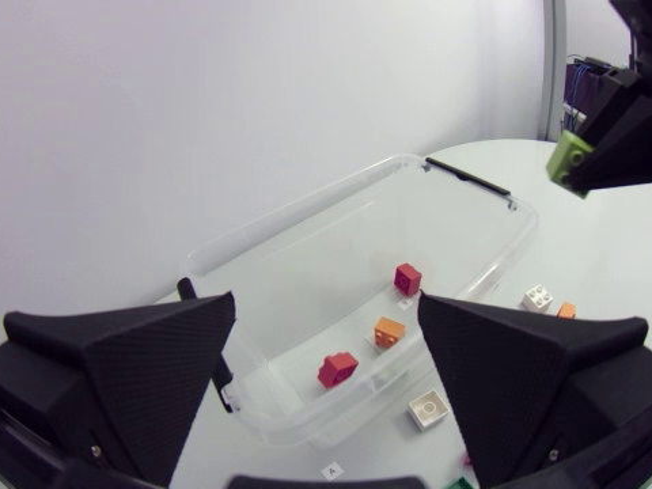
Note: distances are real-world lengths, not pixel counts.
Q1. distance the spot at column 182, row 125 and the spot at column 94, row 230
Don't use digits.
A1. Twenty-one centimetres

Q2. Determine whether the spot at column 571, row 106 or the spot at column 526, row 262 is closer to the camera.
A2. The spot at column 526, row 262

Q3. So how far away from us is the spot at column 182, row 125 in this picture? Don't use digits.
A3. Thirty-nine centimetres

